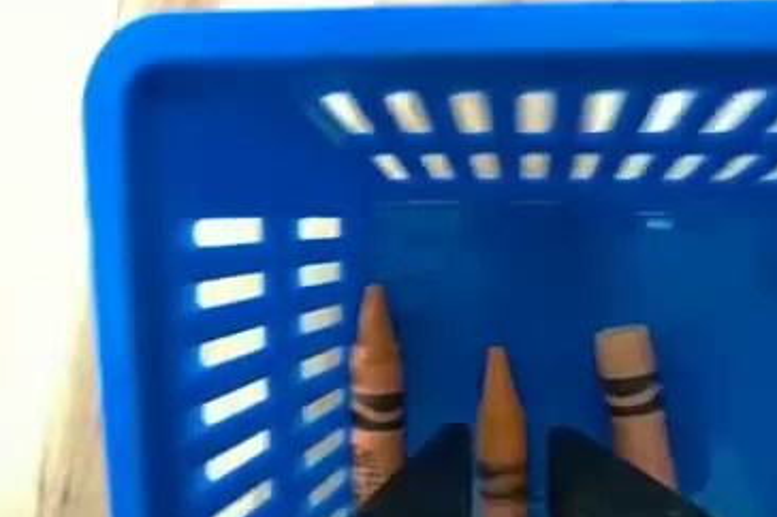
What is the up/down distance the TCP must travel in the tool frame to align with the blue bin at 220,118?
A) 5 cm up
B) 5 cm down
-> A
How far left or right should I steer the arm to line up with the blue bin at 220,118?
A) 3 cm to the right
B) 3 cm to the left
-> B
